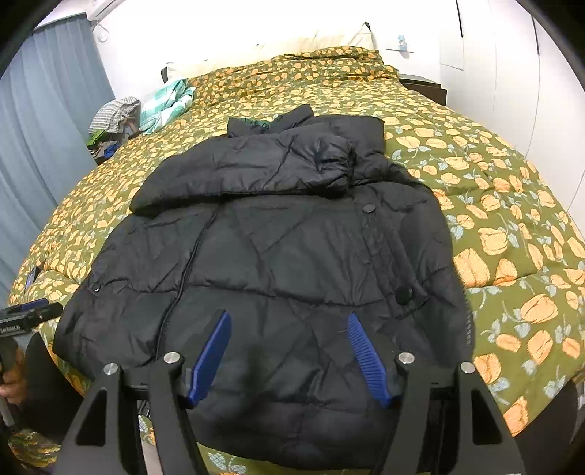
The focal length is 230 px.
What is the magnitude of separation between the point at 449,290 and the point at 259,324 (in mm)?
135

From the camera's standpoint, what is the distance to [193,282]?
0.204 m

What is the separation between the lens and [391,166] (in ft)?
0.895

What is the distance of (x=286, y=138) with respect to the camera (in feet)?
1.054

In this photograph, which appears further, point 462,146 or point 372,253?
point 462,146

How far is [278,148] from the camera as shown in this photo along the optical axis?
31.2cm

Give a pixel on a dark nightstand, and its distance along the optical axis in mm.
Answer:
(423, 85), 952 mm

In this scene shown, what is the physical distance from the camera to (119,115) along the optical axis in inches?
54.18

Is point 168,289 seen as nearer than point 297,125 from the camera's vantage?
Yes

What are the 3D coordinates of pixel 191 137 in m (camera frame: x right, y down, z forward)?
(-0.338, -0.411, 0.673)

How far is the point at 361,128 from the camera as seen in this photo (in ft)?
1.144

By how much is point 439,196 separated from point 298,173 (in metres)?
0.199

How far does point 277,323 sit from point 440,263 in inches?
4.93

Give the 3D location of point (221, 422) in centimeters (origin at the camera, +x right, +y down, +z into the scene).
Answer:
(-4.4, 11.2, 11.5)

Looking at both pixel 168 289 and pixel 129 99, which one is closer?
pixel 168 289

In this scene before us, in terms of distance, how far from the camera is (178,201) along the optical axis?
0.309 meters

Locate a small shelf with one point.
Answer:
(400, 50)

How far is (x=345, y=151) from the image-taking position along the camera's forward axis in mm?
267

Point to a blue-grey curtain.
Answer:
[47, 128]

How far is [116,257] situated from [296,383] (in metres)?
0.314

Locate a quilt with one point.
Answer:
(494, 205)

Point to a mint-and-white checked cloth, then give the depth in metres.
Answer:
(167, 105), 1.124 metres
